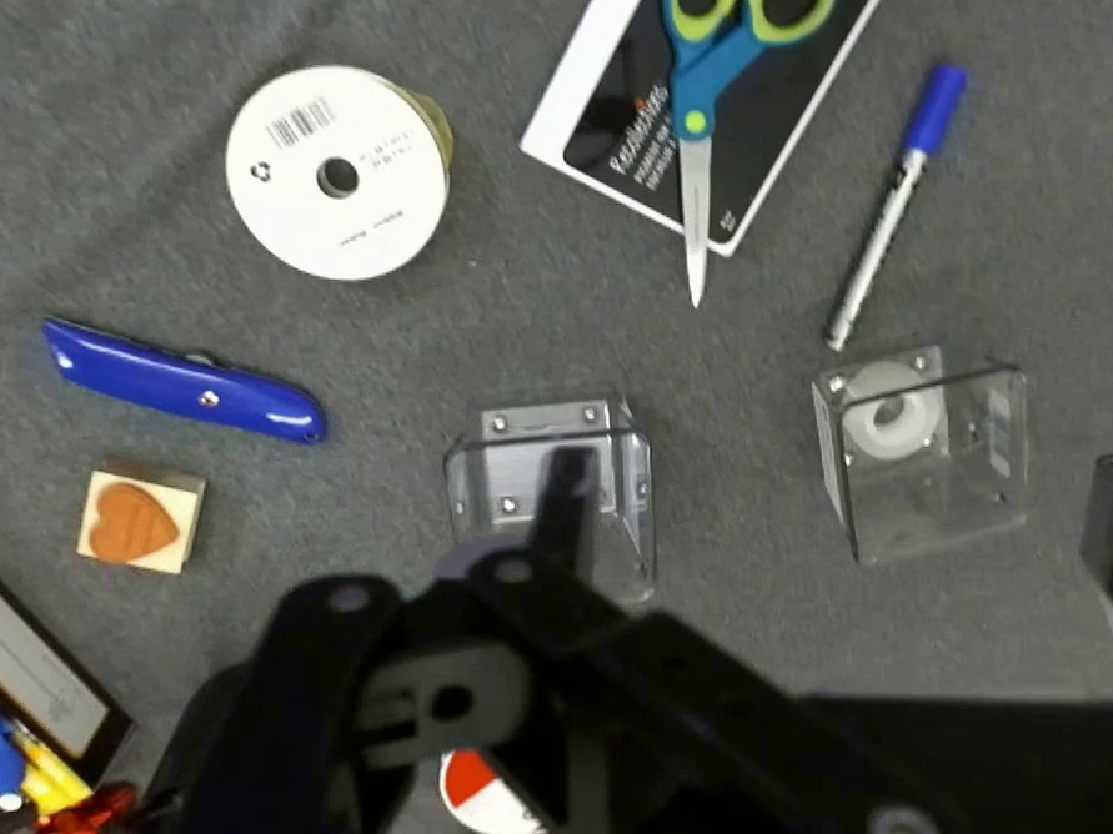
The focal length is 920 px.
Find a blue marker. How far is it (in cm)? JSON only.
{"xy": [946, 86], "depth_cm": 46.8}
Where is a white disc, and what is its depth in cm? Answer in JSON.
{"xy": [335, 155], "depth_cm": 43.0}
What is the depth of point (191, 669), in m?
0.543
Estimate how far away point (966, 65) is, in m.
0.479
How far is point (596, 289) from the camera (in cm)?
49.7
